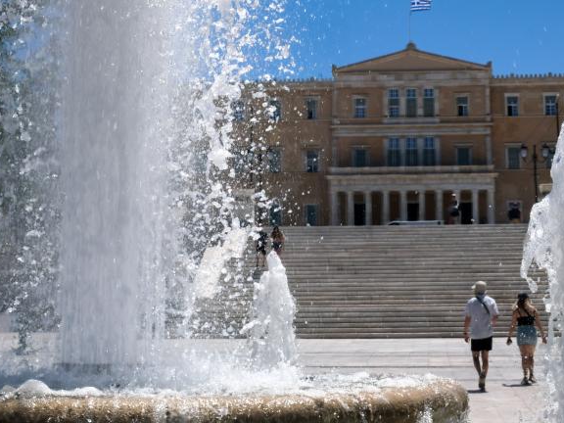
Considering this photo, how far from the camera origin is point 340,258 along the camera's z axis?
2265cm

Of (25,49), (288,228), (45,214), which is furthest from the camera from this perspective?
(288,228)

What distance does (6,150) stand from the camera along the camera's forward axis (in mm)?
10979

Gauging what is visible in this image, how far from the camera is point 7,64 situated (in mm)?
10187

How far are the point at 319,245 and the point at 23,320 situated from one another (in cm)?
1297

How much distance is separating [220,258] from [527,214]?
27331 millimetres

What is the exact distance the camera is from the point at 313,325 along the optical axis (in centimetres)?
1768

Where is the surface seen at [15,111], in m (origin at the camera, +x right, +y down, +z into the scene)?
(-2.51, -0.95, 8.31)

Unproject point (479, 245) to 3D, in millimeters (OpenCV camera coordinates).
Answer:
(5404, 926, 23665)

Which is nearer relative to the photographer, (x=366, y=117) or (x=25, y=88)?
(x=25, y=88)

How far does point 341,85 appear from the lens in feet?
156

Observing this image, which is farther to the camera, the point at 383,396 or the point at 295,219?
the point at 295,219

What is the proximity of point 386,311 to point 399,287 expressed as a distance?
6.13 feet

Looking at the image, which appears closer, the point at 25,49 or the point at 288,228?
the point at 25,49

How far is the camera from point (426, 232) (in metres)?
25.3

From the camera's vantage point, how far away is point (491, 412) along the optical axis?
7.84 meters

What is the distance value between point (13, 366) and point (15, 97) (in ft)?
14.5

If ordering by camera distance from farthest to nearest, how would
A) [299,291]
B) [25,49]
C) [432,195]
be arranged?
[432,195] > [299,291] > [25,49]

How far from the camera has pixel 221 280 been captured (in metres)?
20.9

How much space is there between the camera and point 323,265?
22210 millimetres

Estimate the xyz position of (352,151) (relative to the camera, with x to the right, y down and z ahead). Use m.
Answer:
(3.86, -3.28, 47.29)

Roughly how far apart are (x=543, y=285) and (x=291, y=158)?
1174 inches

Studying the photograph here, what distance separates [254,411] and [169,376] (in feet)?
5.59
